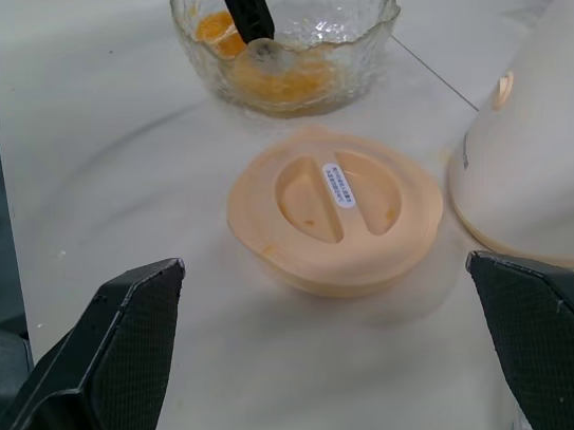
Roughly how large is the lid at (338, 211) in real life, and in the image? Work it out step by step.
True size ≈ 12.4 cm
Opposite edges: (269, 149), (405, 271)
Apparent size = √((405 - 269)² + (271 - 149)²) = 183 px
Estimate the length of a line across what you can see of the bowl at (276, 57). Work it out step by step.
True size ≈ 15.5 cm
Opposite edges: (189, 57), (380, 57)
Apparent size = 380 - 189 = 191 px
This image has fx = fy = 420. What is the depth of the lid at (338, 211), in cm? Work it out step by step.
Depth = focal length · true size / apparent size = 420 · 12.4 / 183 = 28.5 cm
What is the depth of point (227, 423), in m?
0.206
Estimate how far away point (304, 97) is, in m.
0.342
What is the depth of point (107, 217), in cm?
27.7
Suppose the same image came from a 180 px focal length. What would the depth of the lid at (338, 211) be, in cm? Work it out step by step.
Depth = focal length · true size / apparent size = 180 · 12.4 / 183 = 12.2 cm
